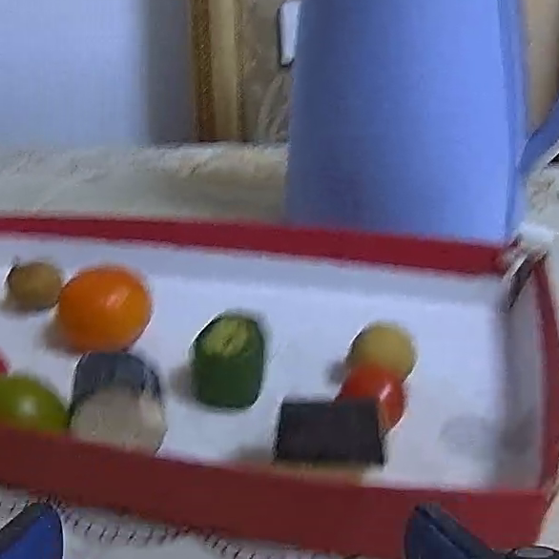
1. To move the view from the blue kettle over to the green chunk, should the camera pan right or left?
left
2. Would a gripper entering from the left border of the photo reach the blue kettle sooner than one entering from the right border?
no
